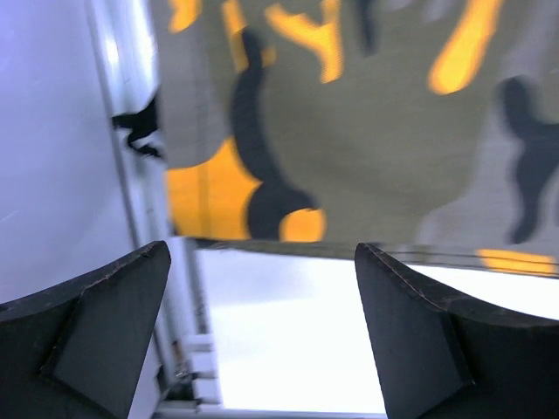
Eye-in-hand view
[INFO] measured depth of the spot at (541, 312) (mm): 223
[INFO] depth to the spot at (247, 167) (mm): 196
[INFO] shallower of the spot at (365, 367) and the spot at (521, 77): spot at (521, 77)
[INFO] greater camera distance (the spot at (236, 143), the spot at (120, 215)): spot at (120, 215)
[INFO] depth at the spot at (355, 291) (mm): 228
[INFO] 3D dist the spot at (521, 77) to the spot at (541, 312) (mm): 152
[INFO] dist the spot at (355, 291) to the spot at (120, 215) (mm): 185
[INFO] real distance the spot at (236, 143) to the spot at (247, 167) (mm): 15
